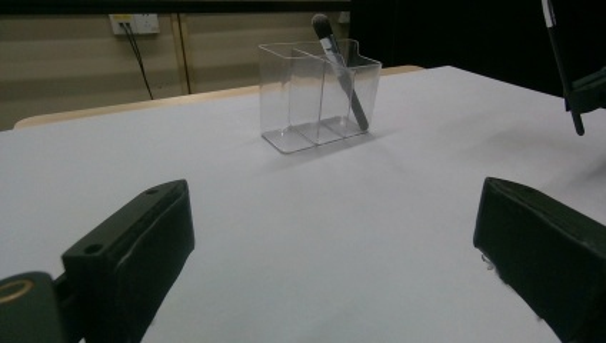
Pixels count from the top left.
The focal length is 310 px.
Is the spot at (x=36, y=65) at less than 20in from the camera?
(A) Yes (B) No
B
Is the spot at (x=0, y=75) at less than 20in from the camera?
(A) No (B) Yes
A
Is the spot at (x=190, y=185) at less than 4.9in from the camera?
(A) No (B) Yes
A
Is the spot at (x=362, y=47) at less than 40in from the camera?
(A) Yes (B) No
B
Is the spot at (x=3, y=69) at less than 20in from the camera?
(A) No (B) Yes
A
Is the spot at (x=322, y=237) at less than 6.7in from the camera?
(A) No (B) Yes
A
